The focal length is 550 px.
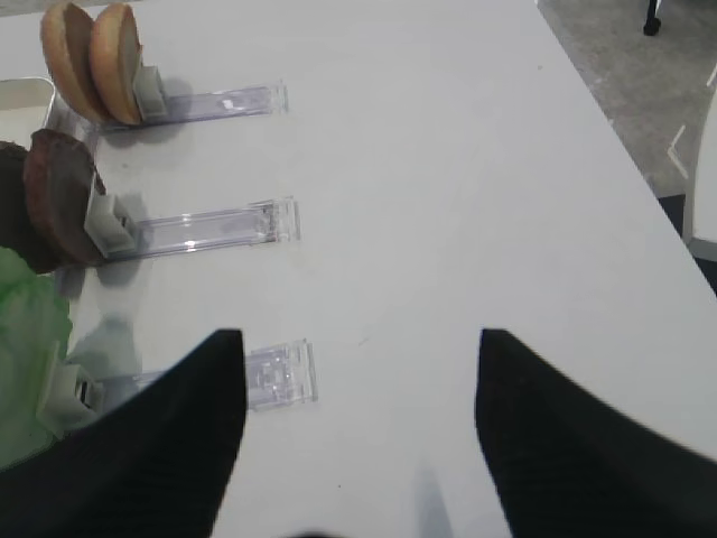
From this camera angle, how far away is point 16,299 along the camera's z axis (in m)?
0.25

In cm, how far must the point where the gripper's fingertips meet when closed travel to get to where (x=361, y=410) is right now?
19.8

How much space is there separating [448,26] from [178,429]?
0.55 metres

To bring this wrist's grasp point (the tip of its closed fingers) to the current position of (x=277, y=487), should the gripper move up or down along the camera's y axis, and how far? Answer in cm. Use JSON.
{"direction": "down", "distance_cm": 8.9}

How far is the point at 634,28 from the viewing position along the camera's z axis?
1.76 metres

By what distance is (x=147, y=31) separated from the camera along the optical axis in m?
0.55

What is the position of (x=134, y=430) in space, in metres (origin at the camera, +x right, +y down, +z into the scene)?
(-0.031, 0.025, 0.076)

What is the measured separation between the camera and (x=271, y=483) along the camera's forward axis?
0.29 metres

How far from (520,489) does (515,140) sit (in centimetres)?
38.8

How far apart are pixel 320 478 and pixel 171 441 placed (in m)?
0.23

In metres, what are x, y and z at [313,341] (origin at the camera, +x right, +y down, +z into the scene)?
(-0.030, 0.055, 0.334)

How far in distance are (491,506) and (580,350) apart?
111 mm

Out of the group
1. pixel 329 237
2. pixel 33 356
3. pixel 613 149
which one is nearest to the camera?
pixel 33 356

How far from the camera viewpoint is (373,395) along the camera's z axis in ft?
1.03

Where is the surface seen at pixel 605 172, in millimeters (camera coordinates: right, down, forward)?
(189, -62, 427)

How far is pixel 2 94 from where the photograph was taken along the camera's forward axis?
1.500ft

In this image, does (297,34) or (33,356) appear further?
(297,34)

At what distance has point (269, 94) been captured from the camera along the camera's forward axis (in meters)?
0.49

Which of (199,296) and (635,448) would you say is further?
(199,296)

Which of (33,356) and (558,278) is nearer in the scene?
(33,356)

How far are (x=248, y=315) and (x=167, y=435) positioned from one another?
27.4 centimetres

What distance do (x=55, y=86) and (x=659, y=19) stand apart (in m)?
1.86

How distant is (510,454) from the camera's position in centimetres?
10.2

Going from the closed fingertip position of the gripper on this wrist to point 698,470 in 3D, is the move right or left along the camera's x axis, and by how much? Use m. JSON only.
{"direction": "right", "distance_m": 0.042}

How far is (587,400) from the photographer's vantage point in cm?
8.9

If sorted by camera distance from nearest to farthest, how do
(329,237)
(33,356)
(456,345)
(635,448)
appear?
(635,448) → (33,356) → (456,345) → (329,237)

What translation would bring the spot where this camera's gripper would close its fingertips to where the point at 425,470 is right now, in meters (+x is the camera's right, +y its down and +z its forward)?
(0.034, 0.083, 0.173)
